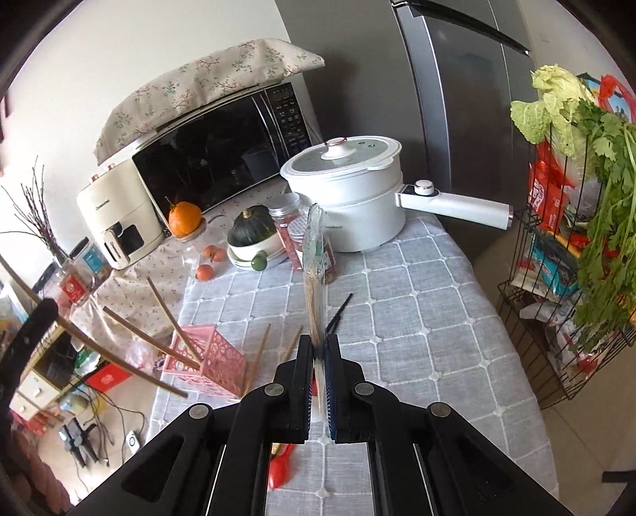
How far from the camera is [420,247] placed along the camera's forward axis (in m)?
0.437

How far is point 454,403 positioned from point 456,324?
117 mm

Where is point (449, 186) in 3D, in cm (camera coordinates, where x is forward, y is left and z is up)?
(49.0, -30.6, 21.9)

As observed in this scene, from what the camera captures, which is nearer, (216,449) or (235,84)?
(216,449)

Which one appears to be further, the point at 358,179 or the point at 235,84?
the point at 235,84

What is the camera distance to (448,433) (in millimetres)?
55

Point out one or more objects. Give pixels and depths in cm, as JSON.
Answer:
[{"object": "green squash", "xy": [251, 238], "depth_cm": 48.4}, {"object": "microwave", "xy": [215, 147], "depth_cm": 50.0}, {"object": "long handle", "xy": [460, 206], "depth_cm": 33.7}, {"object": "pink perforated holder", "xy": [215, 357], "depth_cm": 28.7}, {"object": "orange", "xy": [185, 218], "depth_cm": 45.3}, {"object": "red utensil", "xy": [280, 468], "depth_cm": 22.4}]

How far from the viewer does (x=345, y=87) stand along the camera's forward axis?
1.866 feet

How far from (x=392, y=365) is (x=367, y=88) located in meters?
0.661

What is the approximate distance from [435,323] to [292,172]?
1.120 feet

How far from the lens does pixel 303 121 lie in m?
0.552

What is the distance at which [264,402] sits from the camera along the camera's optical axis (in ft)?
0.237

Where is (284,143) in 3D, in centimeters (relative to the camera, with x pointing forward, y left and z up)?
(56.6, 9.3, 35.7)

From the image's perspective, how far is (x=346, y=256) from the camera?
0.476 meters

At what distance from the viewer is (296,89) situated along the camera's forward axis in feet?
2.371

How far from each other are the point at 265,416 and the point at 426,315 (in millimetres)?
321

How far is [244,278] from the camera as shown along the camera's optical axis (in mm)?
518

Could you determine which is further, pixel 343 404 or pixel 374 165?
pixel 374 165
